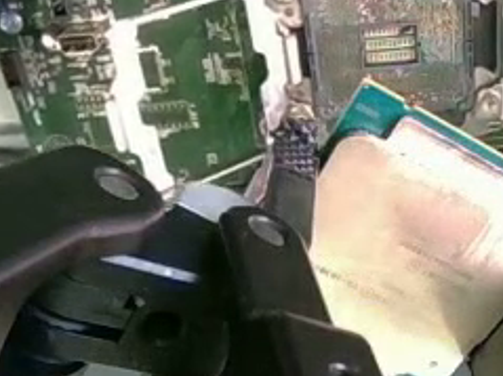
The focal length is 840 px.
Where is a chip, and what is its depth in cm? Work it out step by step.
Position in the image: (392, 30)
Opposite edges: (309, 46), (471, 43)
Apparent span = sqrt((471 - 309)**2 + (46 - 43)**2) = 162 px
Actual span ~ 5.7 cm
Depth = focal length * actual span / apparent span = 840 * 5.7 / 162 = 29.6 cm
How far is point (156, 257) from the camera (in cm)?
10.3
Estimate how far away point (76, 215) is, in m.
0.094
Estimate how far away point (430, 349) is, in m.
0.156
